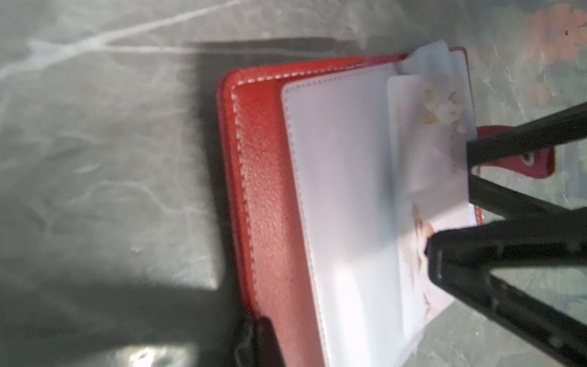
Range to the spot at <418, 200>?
5.6 inches or so.
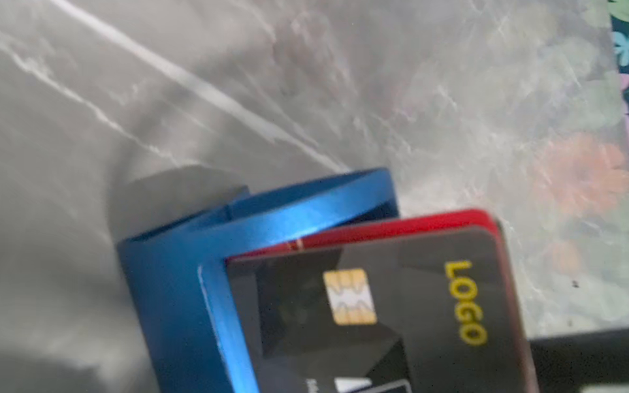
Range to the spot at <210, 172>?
4.5 inches or so.
